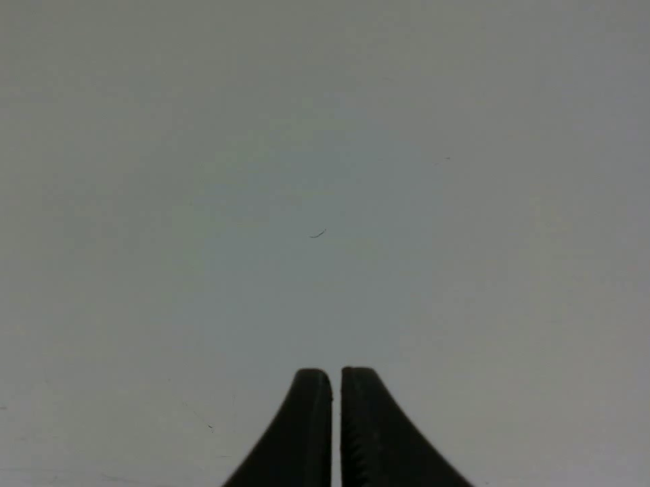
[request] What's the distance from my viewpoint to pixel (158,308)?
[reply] Pixel (158,308) sits about 0.300 m away.
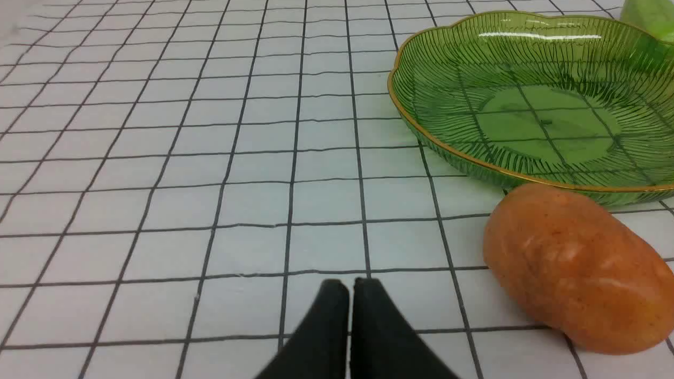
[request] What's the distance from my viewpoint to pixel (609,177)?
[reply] Pixel (609,177) sits about 0.322 m away.
